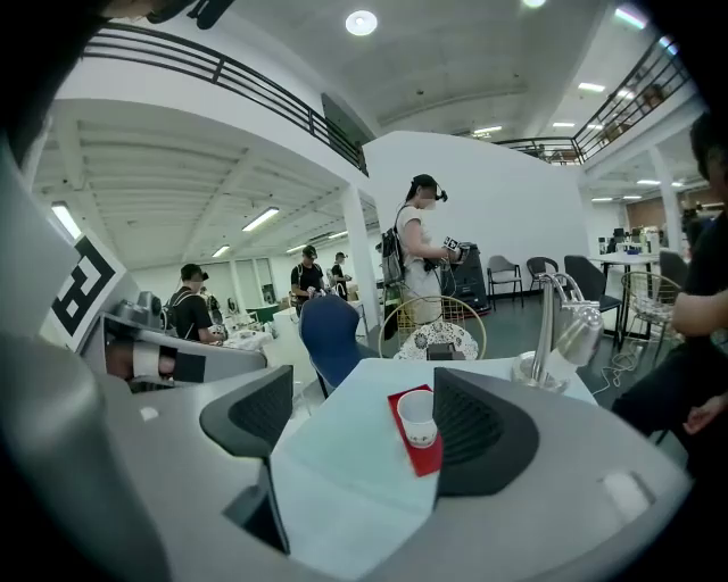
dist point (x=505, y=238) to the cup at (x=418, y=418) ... 3.07 metres
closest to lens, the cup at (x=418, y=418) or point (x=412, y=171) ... the cup at (x=418, y=418)
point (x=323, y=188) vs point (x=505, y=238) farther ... point (x=323, y=188)
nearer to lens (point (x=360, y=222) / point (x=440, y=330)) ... point (x=440, y=330)
